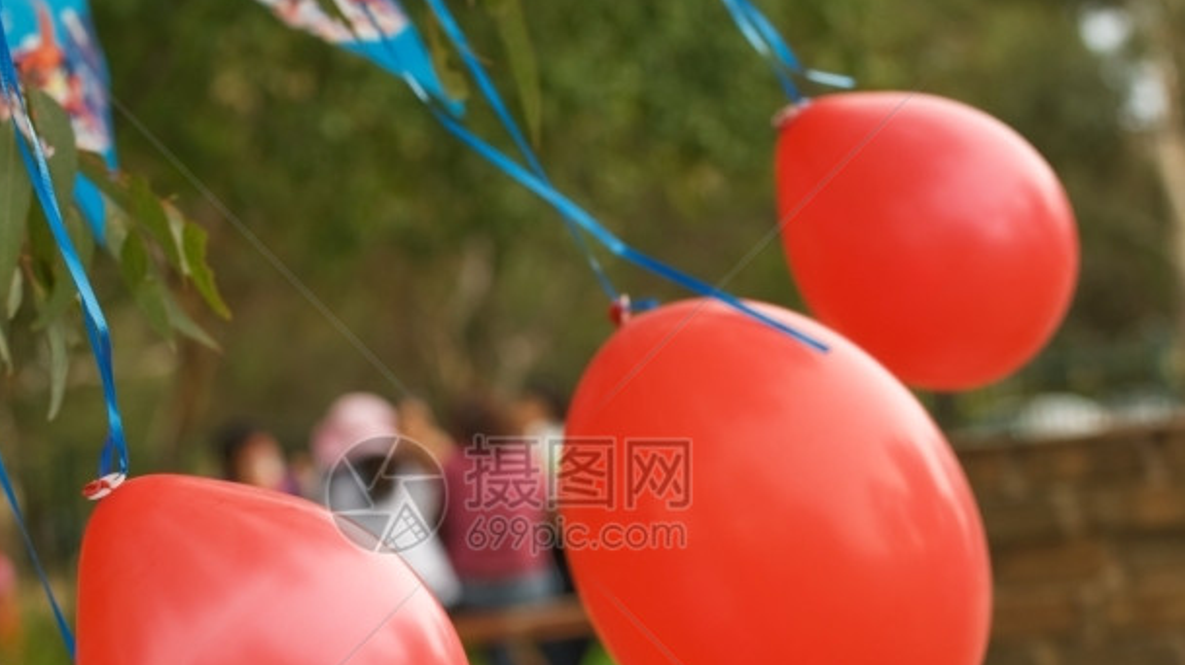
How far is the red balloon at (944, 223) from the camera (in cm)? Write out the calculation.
Opposite edges: (781, 240), (1079, 240)
Real size ≈ 28.8 cm
Apparent size = 1079 - 781 = 298 px
Focal length ≈ 2520 px
Depth = focal length * real size / apparent size = 2520 * 28.8 / 298 = 243.5 cm
